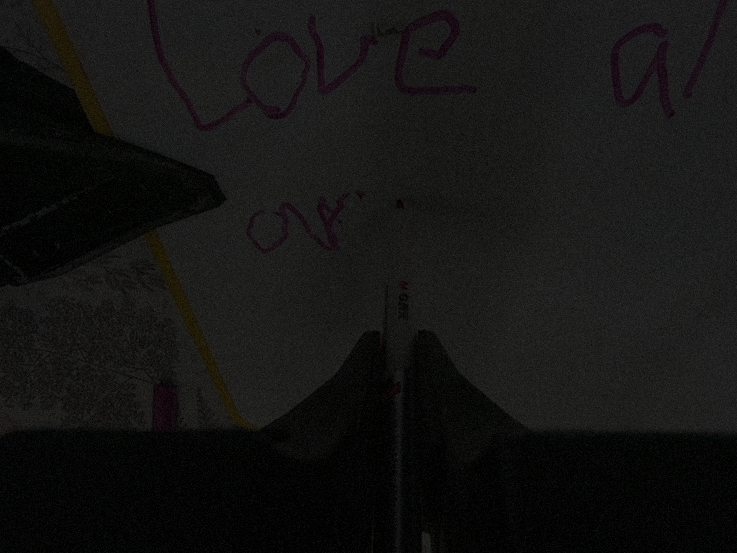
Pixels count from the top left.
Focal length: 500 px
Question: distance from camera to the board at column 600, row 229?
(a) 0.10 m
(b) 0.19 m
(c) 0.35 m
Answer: (b) 0.19 m

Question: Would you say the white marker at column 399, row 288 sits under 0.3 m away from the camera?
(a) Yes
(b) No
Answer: (a) Yes

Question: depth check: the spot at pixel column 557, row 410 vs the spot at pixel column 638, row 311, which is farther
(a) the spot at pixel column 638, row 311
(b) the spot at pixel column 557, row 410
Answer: (b) the spot at pixel column 557, row 410

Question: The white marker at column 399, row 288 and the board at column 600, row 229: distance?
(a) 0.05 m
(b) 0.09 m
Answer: (b) 0.09 m

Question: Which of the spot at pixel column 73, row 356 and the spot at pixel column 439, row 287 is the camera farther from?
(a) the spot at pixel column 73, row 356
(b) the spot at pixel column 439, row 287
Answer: (a) the spot at pixel column 73, row 356

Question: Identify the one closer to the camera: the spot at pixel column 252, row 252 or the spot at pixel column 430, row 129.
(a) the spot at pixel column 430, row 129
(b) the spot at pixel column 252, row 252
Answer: (a) the spot at pixel column 430, row 129

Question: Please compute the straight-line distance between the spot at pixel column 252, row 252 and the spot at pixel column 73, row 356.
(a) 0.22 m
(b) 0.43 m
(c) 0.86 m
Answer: (a) 0.22 m

